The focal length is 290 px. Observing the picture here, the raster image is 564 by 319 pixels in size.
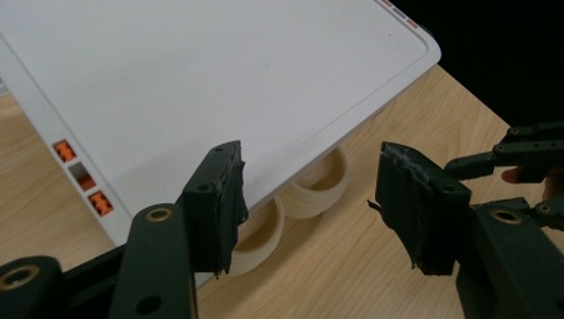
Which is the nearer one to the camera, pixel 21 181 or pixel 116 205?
pixel 116 205

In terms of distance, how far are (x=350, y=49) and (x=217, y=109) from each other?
100 millimetres

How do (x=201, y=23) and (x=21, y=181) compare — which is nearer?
(x=201, y=23)

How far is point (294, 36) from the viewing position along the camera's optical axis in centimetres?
18.2

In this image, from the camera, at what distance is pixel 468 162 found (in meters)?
0.23

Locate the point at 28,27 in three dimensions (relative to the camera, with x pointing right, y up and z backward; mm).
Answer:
(-122, 64, -138)

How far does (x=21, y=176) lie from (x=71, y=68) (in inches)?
7.66

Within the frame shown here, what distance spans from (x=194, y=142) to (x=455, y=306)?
325 millimetres

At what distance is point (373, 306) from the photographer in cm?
28.1

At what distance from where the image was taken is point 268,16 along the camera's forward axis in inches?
7.30

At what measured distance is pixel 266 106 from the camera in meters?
0.15

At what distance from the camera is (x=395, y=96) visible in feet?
0.58

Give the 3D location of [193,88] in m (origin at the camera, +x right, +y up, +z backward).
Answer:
(-0.044, 0.036, -0.144)

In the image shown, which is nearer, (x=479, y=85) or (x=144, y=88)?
(x=144, y=88)

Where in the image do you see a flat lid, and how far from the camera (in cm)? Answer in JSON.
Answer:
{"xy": [200, 80], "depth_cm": 14.8}

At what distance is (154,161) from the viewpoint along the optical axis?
12.0 cm

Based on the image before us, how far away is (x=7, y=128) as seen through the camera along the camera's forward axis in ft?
0.90

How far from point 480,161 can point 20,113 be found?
1.402 ft
